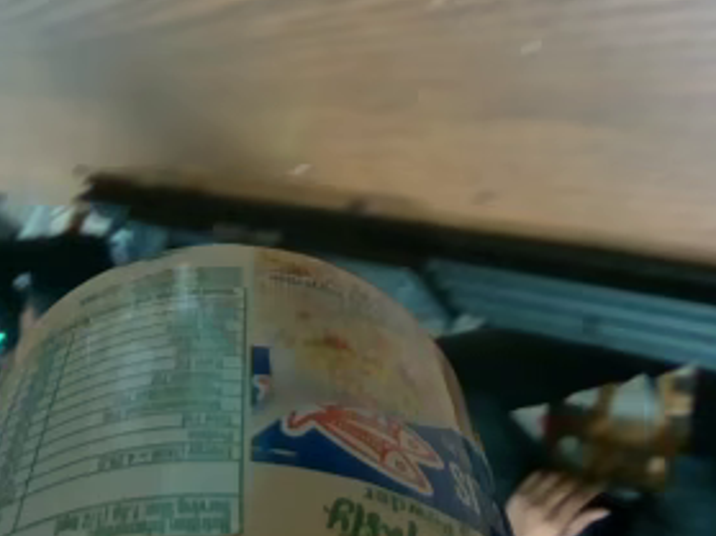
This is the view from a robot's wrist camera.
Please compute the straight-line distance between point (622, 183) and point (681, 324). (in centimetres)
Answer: 7.6 centimetres
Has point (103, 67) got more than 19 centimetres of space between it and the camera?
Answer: yes
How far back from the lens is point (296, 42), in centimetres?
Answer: 30.3 centimetres
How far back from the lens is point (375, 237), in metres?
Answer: 0.411 metres
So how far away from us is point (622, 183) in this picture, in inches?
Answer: 12.0 inches
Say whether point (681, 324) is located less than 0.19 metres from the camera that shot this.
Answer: no
